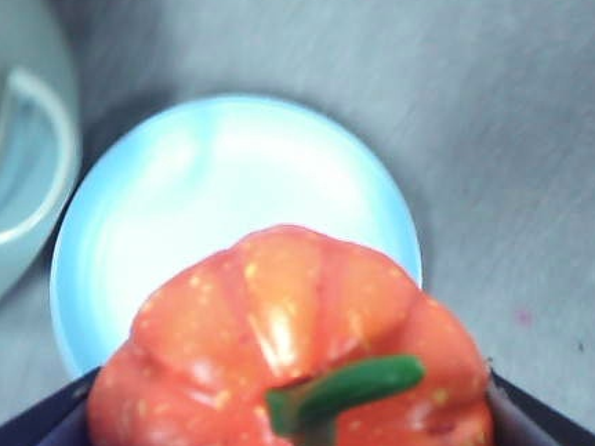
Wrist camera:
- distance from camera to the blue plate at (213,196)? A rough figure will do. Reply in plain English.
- By my estimate, the blue plate at (213,196) is 366 mm from the camera.
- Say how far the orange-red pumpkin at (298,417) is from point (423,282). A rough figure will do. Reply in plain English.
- The estimated distance from point (423,282) to the orange-red pumpkin at (298,417) is 288 mm.
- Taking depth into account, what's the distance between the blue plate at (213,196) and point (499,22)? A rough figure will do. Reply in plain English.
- The estimated distance from point (499,22) to the blue plate at (213,196) is 203 mm.
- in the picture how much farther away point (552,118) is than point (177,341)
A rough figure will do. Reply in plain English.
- Measured from the camera, point (552,118) sits behind point (177,341) by 279 mm.
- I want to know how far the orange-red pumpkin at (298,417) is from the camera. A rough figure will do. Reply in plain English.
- The orange-red pumpkin at (298,417) is at a depth of 89 mm.
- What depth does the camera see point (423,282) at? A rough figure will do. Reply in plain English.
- The camera's distance to point (423,282) comes out to 367 mm.
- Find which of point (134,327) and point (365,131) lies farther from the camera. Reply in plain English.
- Ranking point (134,327) and point (365,131) by depth, the farther comes out as point (365,131).
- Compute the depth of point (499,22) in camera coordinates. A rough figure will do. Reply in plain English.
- Point (499,22) lies at roughly 390 mm from the camera.
